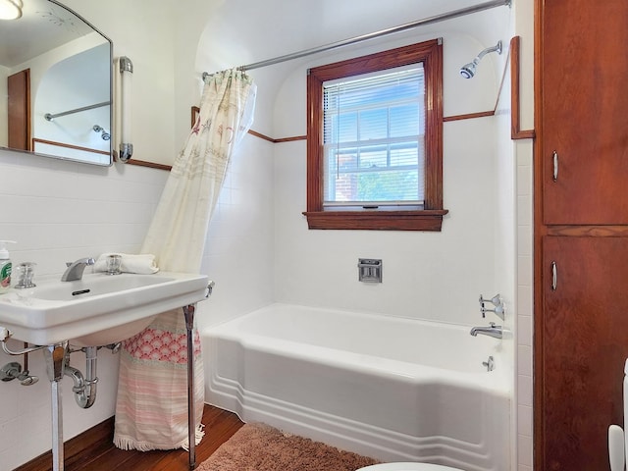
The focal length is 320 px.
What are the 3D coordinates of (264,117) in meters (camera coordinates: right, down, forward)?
(-0.38, -0.91, 2.43)

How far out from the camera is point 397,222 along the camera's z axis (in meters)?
2.16

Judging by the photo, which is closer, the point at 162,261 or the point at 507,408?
the point at 507,408

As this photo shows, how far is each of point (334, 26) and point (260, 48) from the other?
20.0 inches

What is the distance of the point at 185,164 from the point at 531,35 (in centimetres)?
153

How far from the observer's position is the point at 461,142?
2.01 meters

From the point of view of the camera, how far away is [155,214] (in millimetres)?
1618

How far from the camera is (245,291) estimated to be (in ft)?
7.32

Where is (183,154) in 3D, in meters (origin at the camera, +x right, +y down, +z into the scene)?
(-0.69, -0.42, 1.66)

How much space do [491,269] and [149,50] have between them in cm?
233

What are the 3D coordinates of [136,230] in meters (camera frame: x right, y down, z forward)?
(-0.94, -0.03, 1.67)

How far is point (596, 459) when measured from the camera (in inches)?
39.4

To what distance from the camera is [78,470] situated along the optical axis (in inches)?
53.3

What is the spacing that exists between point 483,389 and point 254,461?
3.32 feet

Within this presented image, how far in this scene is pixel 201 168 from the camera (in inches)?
63.2

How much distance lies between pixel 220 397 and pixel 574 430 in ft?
5.27

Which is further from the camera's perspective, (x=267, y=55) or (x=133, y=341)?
(x=267, y=55)

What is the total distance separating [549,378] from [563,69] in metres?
1.01

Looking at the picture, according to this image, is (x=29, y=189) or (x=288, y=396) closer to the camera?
(x=29, y=189)

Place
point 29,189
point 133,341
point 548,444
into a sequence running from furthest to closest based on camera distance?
point 133,341
point 29,189
point 548,444

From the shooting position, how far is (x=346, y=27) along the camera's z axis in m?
2.11

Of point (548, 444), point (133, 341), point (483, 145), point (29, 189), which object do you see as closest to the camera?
point (548, 444)

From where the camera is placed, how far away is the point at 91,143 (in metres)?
1.45
